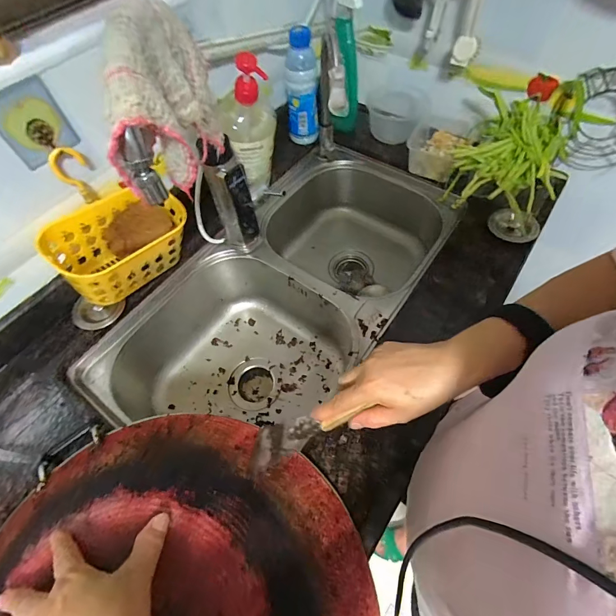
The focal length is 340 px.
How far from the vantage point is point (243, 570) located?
307 mm

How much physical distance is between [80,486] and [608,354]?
481 millimetres

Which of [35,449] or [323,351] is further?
[323,351]

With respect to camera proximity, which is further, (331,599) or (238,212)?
(238,212)

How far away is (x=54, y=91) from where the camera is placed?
0.432m

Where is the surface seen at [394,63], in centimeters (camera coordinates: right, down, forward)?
(21.4, -60.6, 83.9)

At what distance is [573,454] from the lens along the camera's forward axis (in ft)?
0.568

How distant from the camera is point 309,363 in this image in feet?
2.423

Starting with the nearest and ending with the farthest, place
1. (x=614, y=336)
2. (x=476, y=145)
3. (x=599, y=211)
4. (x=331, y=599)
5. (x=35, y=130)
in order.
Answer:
(x=614, y=336) < (x=331, y=599) < (x=35, y=130) < (x=476, y=145) < (x=599, y=211)

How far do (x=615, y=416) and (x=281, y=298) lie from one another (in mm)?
649

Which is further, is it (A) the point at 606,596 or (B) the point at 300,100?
(B) the point at 300,100

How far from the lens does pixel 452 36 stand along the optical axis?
766mm

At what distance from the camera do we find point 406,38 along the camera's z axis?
77.8 cm

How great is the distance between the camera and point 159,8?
0.314 metres

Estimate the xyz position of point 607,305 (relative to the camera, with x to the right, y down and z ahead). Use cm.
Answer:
(28.4, -0.2, 32.1)

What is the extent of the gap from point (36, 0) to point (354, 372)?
0.650m

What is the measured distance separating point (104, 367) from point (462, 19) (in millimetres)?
1000

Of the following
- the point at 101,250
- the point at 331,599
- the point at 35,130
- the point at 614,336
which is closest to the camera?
the point at 614,336

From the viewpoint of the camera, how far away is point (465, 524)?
214 millimetres

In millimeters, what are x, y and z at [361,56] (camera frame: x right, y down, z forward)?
(137, -643, 867)

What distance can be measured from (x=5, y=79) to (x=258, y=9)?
52.1 cm

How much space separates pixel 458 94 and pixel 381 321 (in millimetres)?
608

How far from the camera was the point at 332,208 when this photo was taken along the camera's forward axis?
91.5 cm
